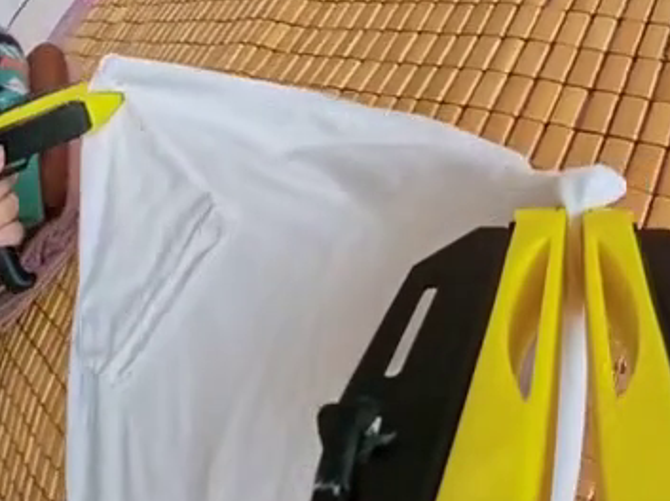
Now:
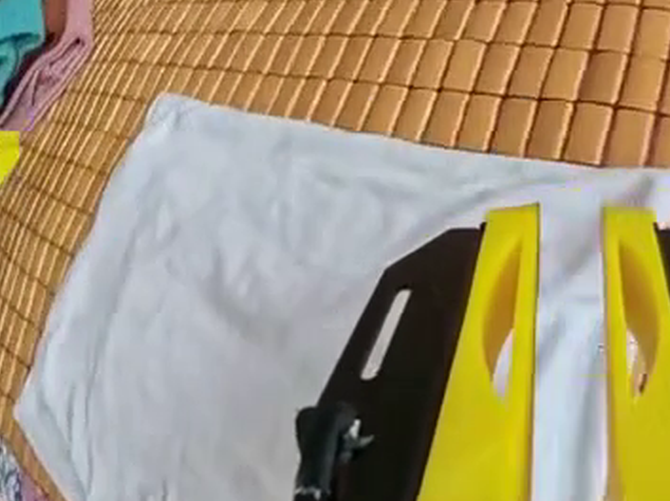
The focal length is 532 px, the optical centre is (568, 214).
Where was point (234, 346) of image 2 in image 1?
out of view
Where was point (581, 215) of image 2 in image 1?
out of view
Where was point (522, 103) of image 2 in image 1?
hidden
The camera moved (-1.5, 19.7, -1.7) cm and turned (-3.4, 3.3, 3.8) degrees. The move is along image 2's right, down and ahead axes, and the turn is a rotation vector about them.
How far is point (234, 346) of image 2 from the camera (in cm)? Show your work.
In image 1: out of view, so can't triangulate
Depth by eye ≈ 27.5 cm
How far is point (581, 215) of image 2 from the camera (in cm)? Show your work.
In image 1: out of view, so can't triangulate
Depth by eye ≈ 27.0 cm
